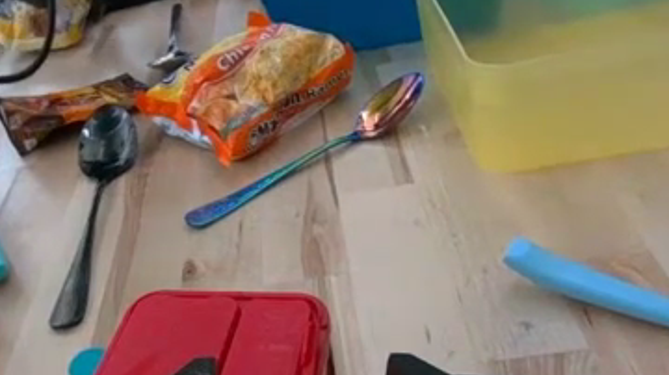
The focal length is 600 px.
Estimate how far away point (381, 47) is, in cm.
46.9
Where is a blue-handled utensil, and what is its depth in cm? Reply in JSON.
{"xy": [552, 271], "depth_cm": 24.9}
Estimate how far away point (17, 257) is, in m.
0.37
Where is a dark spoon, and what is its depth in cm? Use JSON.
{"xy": [106, 151], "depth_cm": 41.7}
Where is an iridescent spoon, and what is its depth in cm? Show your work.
Pixel: (393, 103)
Edge pixels: (202, 227), (422, 85)
Size in the image = √((422 - 202)² + (227 - 85)²) = 262 px
True size ≈ 16.2 cm
Distance = focal length × true size / size in the image = 600 × 16.2 / 262 = 37.1 cm
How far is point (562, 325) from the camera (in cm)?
24.5
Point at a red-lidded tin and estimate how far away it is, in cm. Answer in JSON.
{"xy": [261, 331], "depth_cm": 17.1}
